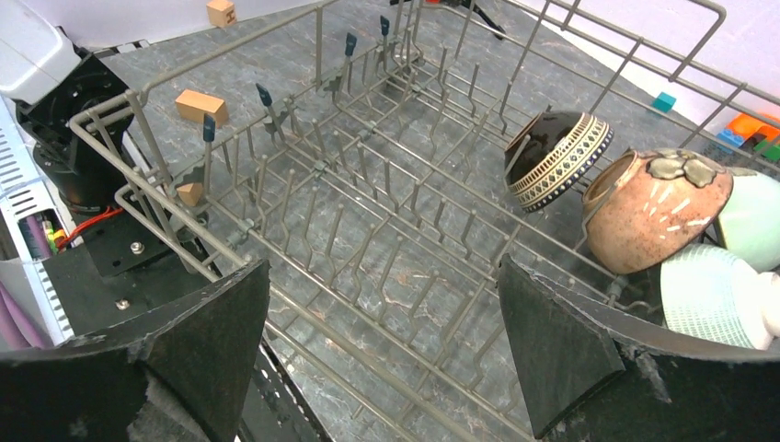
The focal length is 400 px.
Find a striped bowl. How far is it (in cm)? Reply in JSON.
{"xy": [556, 158], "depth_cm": 35.1}
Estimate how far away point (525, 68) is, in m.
0.644
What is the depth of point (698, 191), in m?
0.313
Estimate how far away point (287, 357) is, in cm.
33.6
